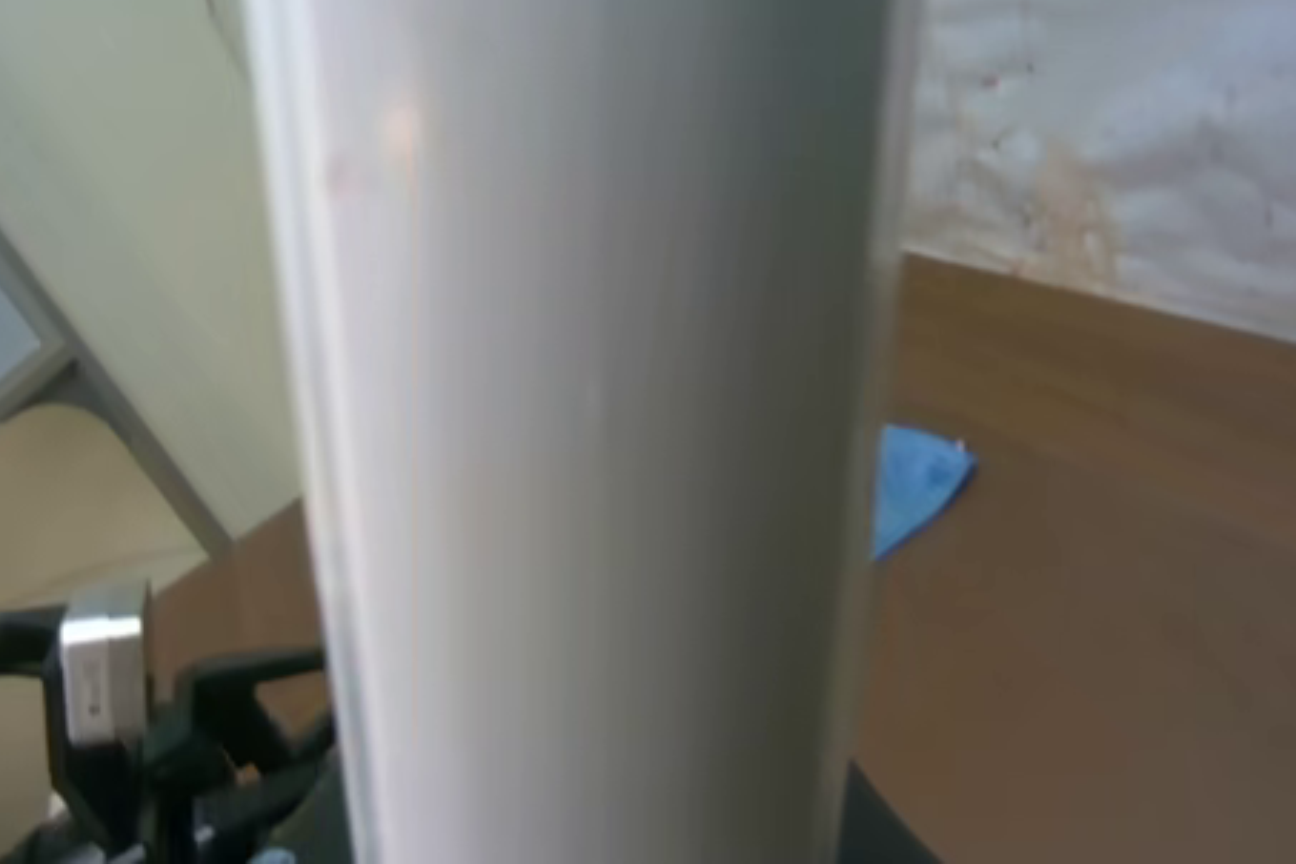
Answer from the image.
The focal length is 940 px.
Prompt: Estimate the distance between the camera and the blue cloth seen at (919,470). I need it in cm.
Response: That's 56.6 cm.

